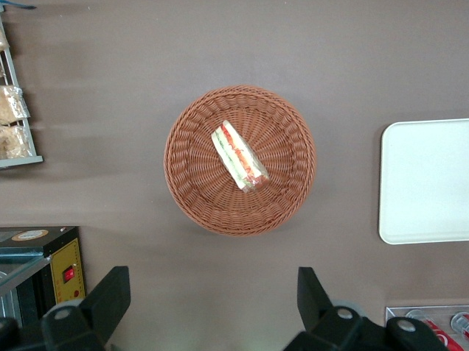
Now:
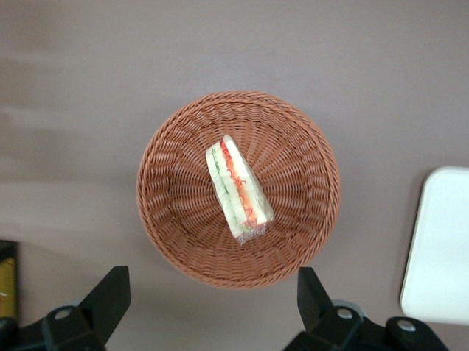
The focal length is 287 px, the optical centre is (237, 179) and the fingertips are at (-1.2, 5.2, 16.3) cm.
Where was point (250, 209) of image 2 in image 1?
[249, 168]
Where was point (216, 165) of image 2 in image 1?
[220, 143]
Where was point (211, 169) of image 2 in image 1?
[217, 147]
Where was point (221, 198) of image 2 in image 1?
[227, 164]
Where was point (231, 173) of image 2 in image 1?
[232, 146]
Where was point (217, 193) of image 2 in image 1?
[224, 161]
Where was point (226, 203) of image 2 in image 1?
[231, 167]
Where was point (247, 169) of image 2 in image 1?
[243, 142]
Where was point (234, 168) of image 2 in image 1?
[233, 142]
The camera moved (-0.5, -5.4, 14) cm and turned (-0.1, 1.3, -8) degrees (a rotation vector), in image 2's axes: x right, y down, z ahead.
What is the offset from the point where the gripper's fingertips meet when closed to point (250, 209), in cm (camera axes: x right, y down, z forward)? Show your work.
Same point in image 1: (249, 168)
Lens distortion: small
With the camera's turn undone = (249, 168) rotated by (0.1, -1.3, 8) degrees = (244, 169)
Disparity in y = 169 − 209 = -40 px
Pixels from centre = 169 − 179 = -10 px
Depth = (focal length × move down − pixels from centre × move ahead) / disparity = (287 × (-5.4) − (-10) × 14) / (-40) = (-1549.8 − (-140)) / (-40) = -1409.8 / (-40) = 35.2 cm
Right of the camera = (x − centre x) × depth / focal length = (250 − 237) × 35.2 / 287 = 1.6 cm
Down from the camera = (y − centre y) × depth / focal length = (209 − 179) × 35.2 / 287 = 3.7 cm
From the fingertips = (right, down, depth) − fingertips = (1.6, 3.7, 35.2) − (-1.2, 5.2, 16.3) = (2.8, -1.5, 18.9) cm
Would the fingertips close on that exact spot? no
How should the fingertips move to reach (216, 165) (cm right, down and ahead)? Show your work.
Same point in image 1: (220, 143)
Lens distortion: small
With the camera's turn undone = (220, 143) rotated by (0.1, -1.3, 8) degrees = (219, 140)
Disparity in y = 140 − 165 = -25 px
Pixels from centre = 140 − 179 = -39 px
Depth = (focal length × move down − pixels from centre × move ahead) / disparity = (287 × (-5.4) − (-39) × 14) / (-25) = (-1549.8 − (-546)) / (-25) = -1003.8 / (-25) = 40.2 cm
Right of the camera = (x − centre x) × depth / focal length = (216 − 237) × 40.2 / 287 = -2.9 cm
Down from the camera = (y − centre y) × depth / focal length = (165 − 179) × 40.2 / 287 = -2.0 cm
From the fingertips = (right, down, depth) − fingertips = (-2.9, -2.0, 40.2) − (-1.2, 5.2, 16.3) = (-1.7, -7.2, 23.9) cm
Would the fingertips close on that exact spot? no
